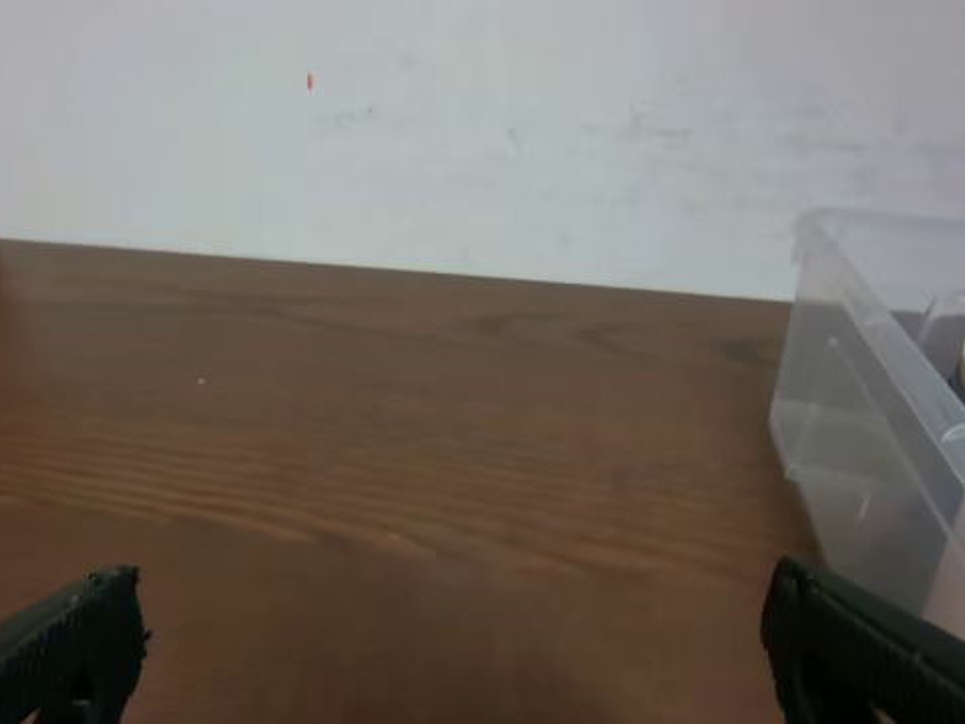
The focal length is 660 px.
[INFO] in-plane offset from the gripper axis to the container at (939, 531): right: 16.0 cm and down: 6.7 cm
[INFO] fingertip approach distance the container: 9.1 cm
